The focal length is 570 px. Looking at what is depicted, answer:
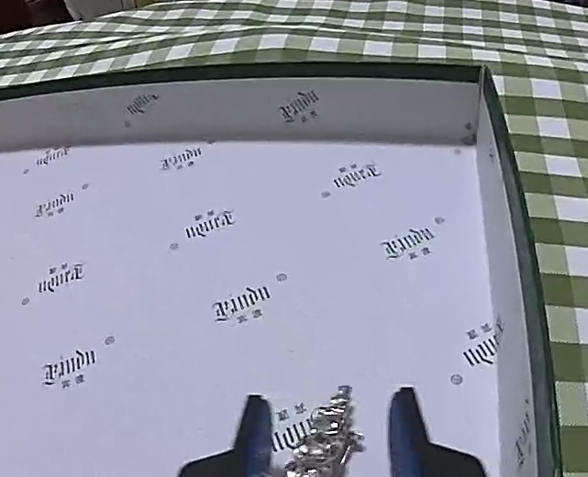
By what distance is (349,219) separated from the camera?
0.201 metres

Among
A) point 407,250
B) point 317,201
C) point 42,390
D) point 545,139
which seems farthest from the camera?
point 545,139

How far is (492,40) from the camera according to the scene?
1.177 feet

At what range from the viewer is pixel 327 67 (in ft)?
0.734

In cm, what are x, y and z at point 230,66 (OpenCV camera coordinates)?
(-2.7, -7.3, 23.2)

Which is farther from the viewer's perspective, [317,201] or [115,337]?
[317,201]

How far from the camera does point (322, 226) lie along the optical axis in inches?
7.90

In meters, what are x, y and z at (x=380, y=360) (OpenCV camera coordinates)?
(0.024, 0.035, 0.157)

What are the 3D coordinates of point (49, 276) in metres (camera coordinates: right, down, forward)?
(-0.092, 0.013, 0.198)

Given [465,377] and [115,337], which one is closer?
[465,377]

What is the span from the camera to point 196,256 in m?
0.196

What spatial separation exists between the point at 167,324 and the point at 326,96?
11.6cm

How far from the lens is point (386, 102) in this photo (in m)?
0.226

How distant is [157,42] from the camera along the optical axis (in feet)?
1.104

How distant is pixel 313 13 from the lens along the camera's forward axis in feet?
1.305

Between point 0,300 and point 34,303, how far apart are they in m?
0.017

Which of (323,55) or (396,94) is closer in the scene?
(396,94)

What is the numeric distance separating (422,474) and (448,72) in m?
0.170

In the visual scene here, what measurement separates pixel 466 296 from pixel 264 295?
0.210 ft

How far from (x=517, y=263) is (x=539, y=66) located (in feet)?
0.567

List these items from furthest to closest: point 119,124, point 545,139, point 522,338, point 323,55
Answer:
point 323,55 > point 119,124 > point 545,139 > point 522,338

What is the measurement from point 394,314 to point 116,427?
89 millimetres

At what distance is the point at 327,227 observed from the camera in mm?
200
